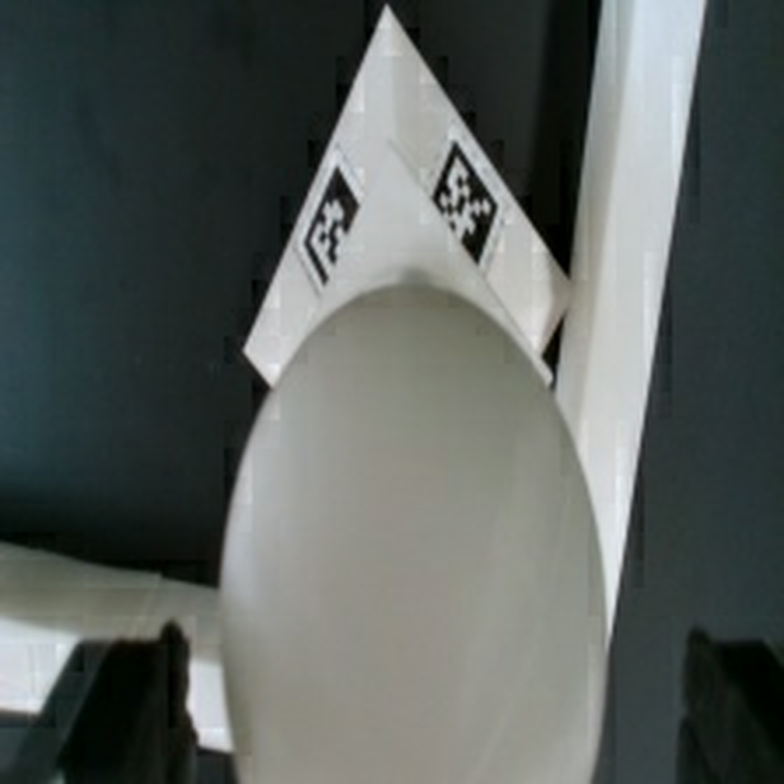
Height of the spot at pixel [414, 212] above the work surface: 0.062 m.
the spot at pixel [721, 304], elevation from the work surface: 0.000 m.
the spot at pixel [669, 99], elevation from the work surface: 0.031 m.
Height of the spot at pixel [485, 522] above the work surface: 0.124 m.
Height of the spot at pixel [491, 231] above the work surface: 0.016 m.
